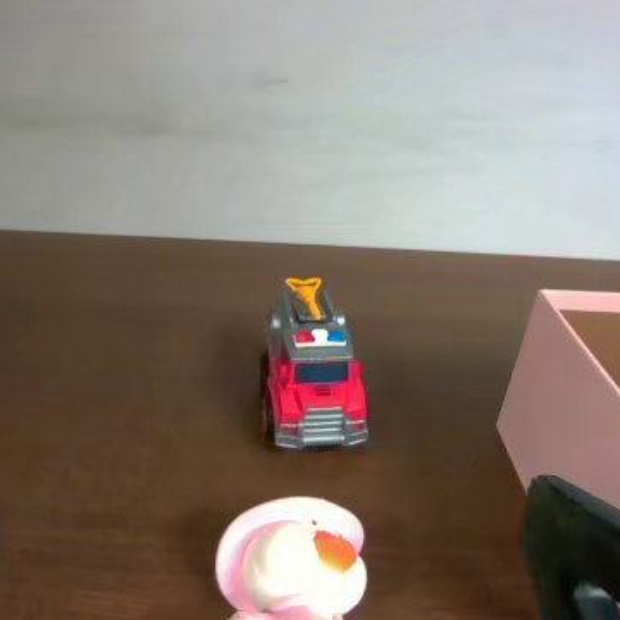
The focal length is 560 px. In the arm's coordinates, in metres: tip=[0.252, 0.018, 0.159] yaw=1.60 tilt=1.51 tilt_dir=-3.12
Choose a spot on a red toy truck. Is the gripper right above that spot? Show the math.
Red toy truck: at (314, 383)
Spot straight below the gripper: below the picture
Gap right in the picture ~ 0.036 m
Gap up in the picture ~ 0.204 m
Picture right, in the arm's axes = (cos(yaw), sin(yaw)) = (cos(1.60), sin(1.60)) = (-0.029, 1.000)
Picture up, in the arm's axes = (-sin(yaw), cos(yaw)) = (-1.000, -0.029)
Move = gap right * picture right + gap up * picture up = 0.036 * (-0.029, 1.000) + 0.204 * (-1.000, -0.029) = (-0.205, 0.030) m
Target = tip + move = (0.252, 0.018) + (-0.205, 0.030) = (0.047, 0.048) m
Distance to move = sqrt((-0.205)**2 + 0.030**2) = 0.207 m
Lined up (within 0.02 m)? 0.207 >= 0.02, so no
